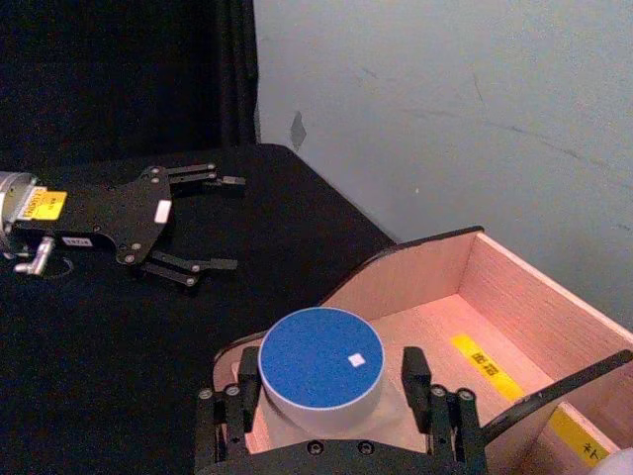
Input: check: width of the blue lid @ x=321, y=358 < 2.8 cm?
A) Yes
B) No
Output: B
